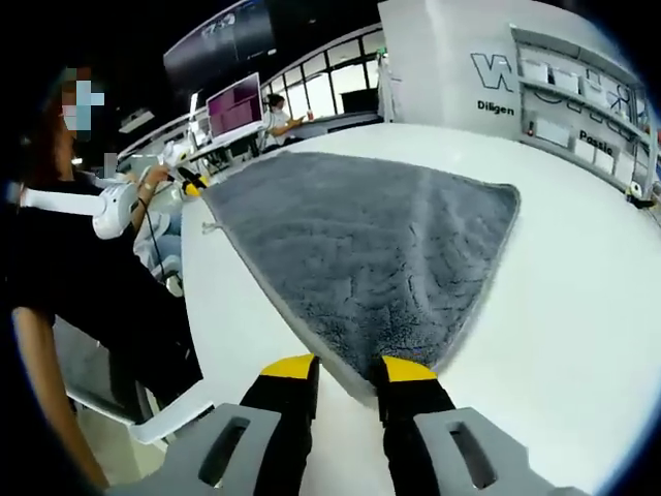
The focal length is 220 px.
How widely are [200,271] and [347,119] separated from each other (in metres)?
2.690

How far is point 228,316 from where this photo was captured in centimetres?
16.5

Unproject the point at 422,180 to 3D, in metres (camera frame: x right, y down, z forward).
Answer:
(0.124, -0.118, 0.308)

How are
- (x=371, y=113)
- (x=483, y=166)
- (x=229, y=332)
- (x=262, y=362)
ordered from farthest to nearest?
(x=371, y=113), (x=483, y=166), (x=229, y=332), (x=262, y=362)

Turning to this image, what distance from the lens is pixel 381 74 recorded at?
1.993 m

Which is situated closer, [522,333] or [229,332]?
[522,333]

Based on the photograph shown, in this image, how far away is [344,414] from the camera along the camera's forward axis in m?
0.097

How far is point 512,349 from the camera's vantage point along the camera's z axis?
0.333 feet

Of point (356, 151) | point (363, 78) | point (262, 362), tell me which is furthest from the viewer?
point (363, 78)

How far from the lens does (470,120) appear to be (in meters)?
1.888

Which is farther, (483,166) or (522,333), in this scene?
(483,166)

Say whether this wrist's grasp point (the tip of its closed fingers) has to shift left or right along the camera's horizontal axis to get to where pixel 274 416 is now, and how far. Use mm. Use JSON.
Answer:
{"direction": "left", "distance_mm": 34}

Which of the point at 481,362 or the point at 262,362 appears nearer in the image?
the point at 481,362

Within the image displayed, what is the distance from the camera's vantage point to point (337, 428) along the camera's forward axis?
3.59 inches

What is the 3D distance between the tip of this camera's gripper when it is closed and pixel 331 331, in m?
0.023

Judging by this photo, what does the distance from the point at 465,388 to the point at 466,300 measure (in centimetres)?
6.4

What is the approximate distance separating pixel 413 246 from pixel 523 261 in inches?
4.50

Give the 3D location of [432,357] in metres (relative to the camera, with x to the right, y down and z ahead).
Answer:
(0.054, 0.060, 0.114)

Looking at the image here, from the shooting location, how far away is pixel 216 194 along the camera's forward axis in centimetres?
46.4

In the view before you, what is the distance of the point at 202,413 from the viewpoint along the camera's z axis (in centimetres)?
9.6

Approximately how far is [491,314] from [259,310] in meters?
0.179

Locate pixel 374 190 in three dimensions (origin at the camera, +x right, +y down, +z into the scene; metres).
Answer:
(0.045, -0.093, 0.297)

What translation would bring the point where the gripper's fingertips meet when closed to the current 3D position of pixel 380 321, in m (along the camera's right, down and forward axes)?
(0.014, -0.013, 0.010)

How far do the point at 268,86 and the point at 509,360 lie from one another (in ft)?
24.912

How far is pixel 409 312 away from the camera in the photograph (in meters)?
0.137

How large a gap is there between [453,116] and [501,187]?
259.2cm

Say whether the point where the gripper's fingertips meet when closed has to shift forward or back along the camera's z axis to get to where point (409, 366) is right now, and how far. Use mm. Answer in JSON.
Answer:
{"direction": "back", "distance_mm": 36}
